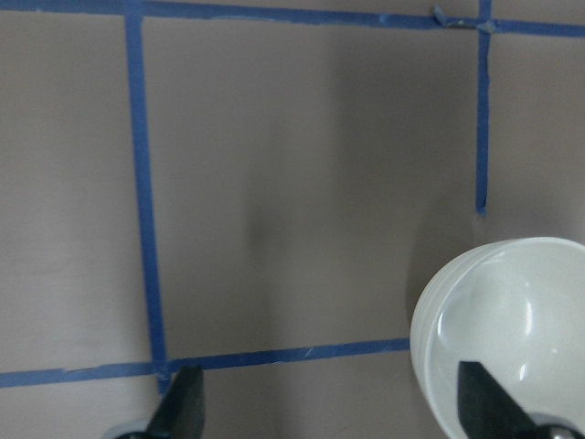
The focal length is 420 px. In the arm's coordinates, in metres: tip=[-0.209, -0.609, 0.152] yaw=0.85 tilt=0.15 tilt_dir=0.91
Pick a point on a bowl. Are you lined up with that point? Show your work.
Bowl: at (503, 306)
Spot straight below the gripper: (280, 278)
Gap right in the picture: about 0.177 m
Gap up in the picture: about -0.031 m
Picture right, in the arm's axes = (cos(yaw), sin(yaw)) = (cos(0.85), sin(0.85)) = (0.660, 0.751)
Picture up, in the arm's axes = (-sin(yaw), cos(yaw)) = (-0.751, 0.660)
Move = gap right * picture right + gap up * picture up = 0.177 * (0.660, 0.751) + (-0.031) * (-0.751, 0.660) = (0.140, 0.112) m
Target = tip + move = (-0.209, -0.609) + (0.140, 0.112) = (-0.069, -0.497) m
Length of the move = sqrt(0.140^2 + 0.112^2) = 0.179 m
Lined up (within 0.02 m)? 0.179 >= 0.02, so no
